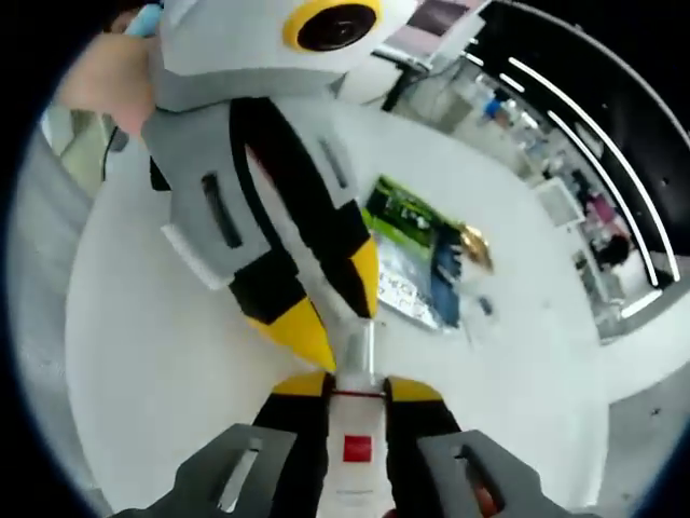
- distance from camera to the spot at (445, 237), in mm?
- I'd estimate 228mm.
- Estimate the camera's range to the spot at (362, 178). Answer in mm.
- Around 224mm.
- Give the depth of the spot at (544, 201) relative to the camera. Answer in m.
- It's roughly 1.141m from the lens.
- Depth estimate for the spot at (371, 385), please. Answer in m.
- It's 0.100m away.
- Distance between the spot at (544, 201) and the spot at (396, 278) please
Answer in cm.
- 165.6cm
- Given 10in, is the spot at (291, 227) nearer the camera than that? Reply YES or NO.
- YES
